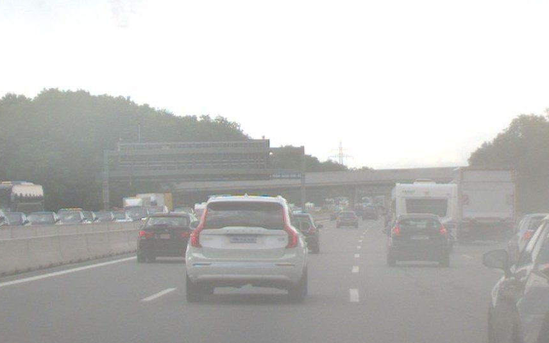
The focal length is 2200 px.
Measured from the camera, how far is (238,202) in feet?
112

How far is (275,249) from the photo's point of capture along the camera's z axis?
1333 inches

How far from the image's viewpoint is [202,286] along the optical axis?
34.0 m

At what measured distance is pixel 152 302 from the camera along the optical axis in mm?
33912

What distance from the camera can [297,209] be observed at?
33947mm

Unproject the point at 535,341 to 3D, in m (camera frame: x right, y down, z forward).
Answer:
(1.56, 1.01, 13.07)

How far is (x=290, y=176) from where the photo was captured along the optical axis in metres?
33.9

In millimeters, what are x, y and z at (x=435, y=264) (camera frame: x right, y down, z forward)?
(4303, 2464, 58517)

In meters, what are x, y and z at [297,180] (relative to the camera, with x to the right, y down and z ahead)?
(0.36, 0.14, 33.95)

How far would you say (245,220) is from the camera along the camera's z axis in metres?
33.9

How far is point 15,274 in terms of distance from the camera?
164 ft

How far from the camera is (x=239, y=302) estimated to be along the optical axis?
33.9m
